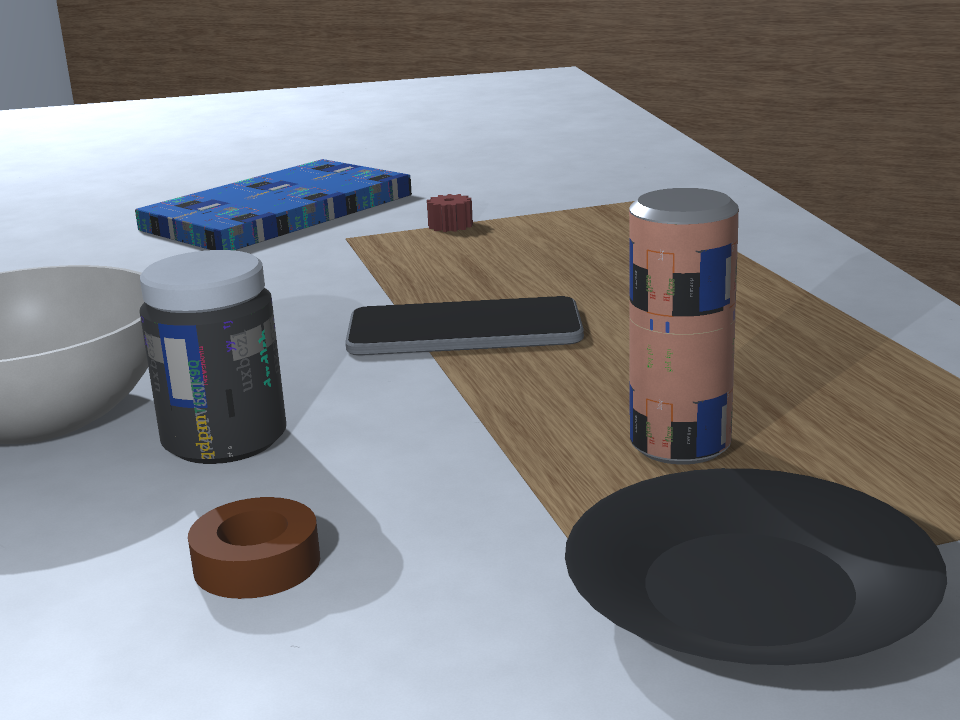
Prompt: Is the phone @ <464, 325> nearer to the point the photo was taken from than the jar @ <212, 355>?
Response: No

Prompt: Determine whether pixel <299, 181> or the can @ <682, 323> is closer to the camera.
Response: Of the two, pixel <299, 181> and the can @ <682, 323>, the one nearest the camera is the can @ <682, 323>.

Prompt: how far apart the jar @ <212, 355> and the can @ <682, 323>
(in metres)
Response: Taking depth into account, the jar @ <212, 355> and the can @ <682, 323> are 0.239 metres apart.

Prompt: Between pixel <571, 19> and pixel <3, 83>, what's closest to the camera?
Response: Of pixel <571, 19> and pixel <3, 83>, nearest the camera position is pixel <571, 19>.

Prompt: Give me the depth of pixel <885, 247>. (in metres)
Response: The distance from the camera to pixel <885, 247> is 3.390 metres.

